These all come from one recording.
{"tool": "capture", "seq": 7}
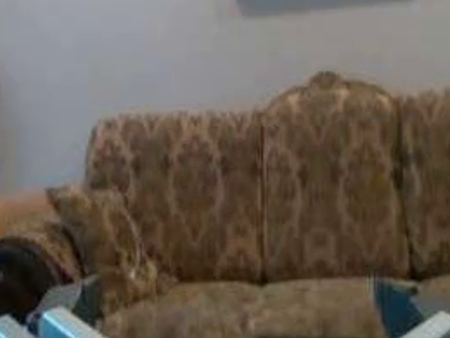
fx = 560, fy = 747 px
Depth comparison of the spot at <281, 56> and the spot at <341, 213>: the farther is the spot at <281, 56>.
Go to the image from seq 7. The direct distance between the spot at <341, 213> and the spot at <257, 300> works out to 45 cm.
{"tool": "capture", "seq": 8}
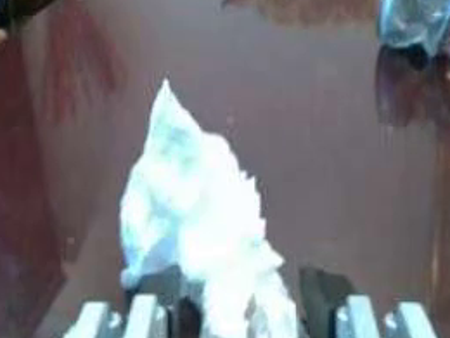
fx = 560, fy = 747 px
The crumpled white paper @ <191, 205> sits 21 cm from the camera.
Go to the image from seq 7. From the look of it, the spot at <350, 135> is 216 cm from the camera.
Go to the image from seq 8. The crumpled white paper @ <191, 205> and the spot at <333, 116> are 15 cm apart.
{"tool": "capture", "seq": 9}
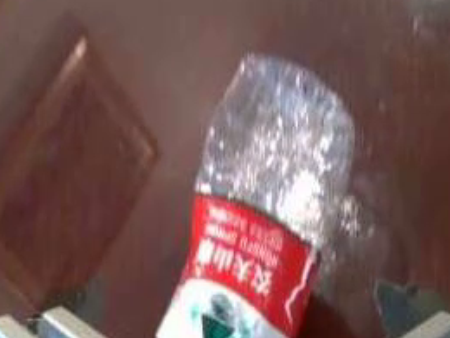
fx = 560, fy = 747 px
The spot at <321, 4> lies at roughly 38 cm from the camera.
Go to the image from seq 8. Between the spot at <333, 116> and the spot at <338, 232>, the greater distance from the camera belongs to the spot at <333, 116>.
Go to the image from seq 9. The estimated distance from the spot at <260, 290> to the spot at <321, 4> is 19 cm.
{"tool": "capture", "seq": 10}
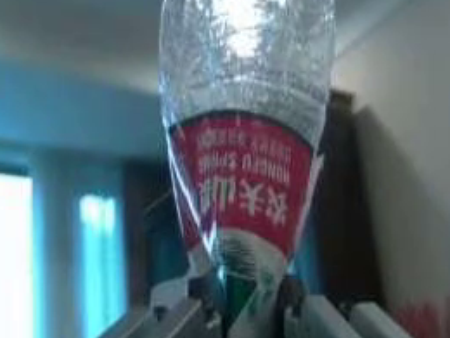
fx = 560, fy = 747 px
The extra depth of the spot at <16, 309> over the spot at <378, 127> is 61 cm.
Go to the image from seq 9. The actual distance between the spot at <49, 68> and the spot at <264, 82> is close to 30 cm.
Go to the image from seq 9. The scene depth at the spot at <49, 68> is 50 cm.
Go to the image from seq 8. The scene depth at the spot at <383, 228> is 25 cm.
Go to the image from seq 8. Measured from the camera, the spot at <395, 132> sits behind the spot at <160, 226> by 10 cm.
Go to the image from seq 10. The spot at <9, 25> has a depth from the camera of 245 cm.
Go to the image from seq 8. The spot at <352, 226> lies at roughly 25 cm from the camera.
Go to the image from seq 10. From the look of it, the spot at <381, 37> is 264 cm from the camera.
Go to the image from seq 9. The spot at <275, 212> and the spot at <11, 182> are 28 cm apart.
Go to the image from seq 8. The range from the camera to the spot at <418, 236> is 24 cm.
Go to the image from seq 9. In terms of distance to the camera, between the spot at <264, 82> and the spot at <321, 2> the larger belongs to the spot at <321, 2>.
